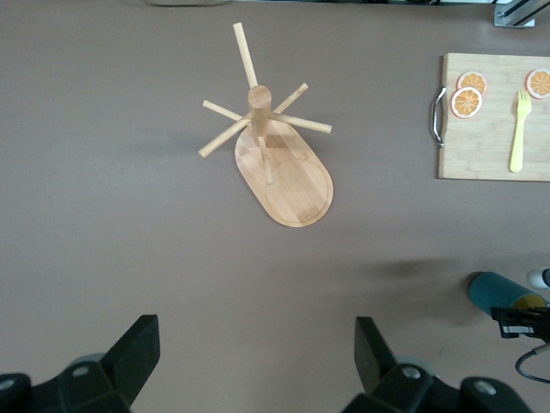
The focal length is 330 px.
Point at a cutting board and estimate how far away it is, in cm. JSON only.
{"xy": [476, 152], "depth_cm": 64.1}
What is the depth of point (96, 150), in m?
0.615
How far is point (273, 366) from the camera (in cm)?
65.4
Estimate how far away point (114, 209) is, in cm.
62.1
